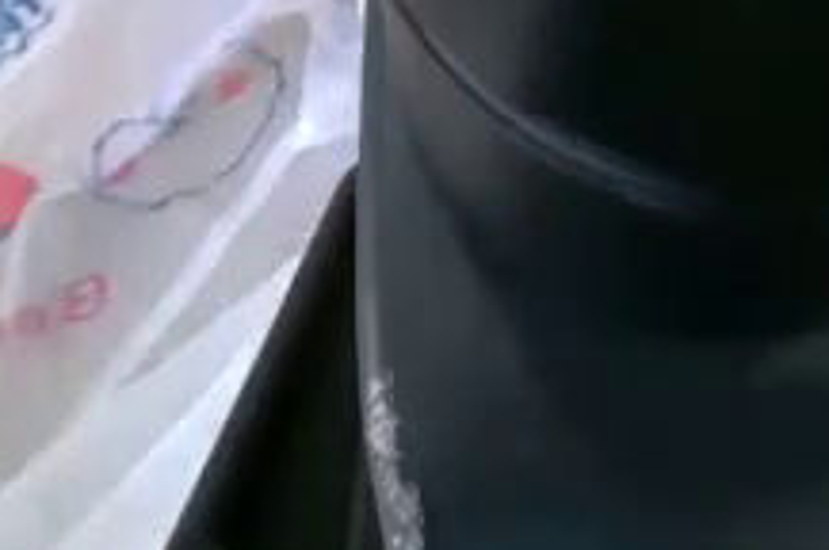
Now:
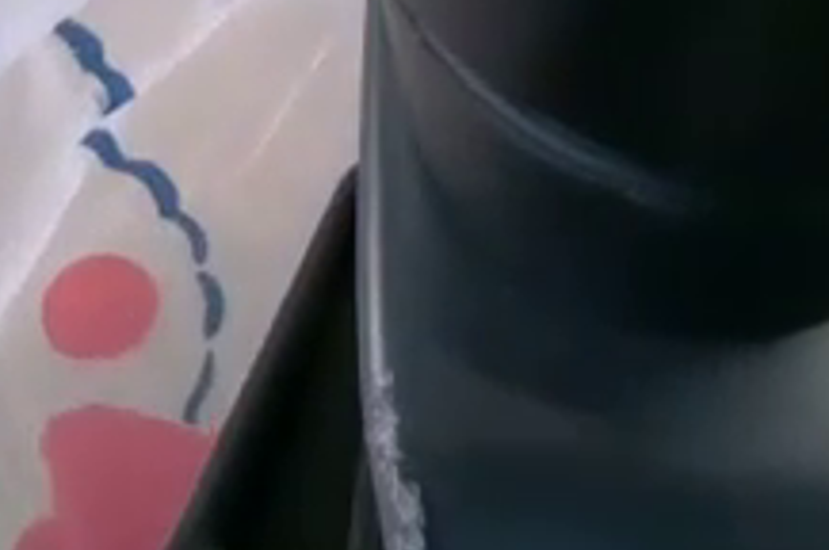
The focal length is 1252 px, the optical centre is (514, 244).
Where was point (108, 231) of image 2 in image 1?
out of view
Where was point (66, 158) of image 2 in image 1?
out of view
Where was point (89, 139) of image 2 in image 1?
out of view
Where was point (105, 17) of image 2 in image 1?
out of view
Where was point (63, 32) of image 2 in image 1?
out of view
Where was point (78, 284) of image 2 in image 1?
out of view
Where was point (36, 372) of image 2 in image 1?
out of view
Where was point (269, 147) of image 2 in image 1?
out of view
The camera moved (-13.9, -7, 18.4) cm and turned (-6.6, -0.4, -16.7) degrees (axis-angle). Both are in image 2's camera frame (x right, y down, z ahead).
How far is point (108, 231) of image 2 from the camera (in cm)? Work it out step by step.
Same point in image 1: out of view, so can't triangulate
Depth ≈ 18.9 cm
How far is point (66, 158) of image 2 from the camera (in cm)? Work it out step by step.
Same point in image 1: out of view, so can't triangulate
Depth ≈ 17.6 cm
